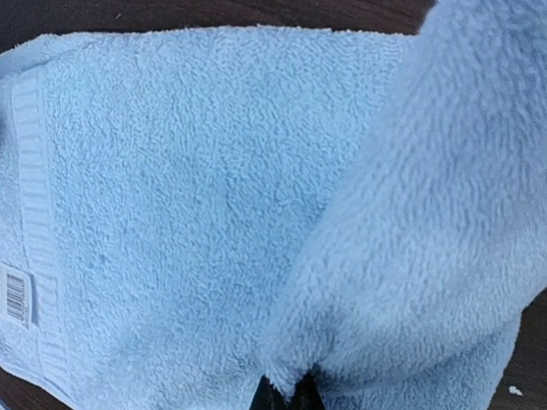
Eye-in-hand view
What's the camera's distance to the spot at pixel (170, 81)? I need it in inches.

3.9in

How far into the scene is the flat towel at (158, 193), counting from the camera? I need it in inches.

4.2in

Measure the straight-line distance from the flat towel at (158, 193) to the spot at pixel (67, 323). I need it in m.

0.077m

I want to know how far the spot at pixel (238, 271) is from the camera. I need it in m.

0.102m

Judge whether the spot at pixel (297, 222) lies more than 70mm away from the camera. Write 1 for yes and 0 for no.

1

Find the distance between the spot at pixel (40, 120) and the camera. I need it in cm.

11.0cm

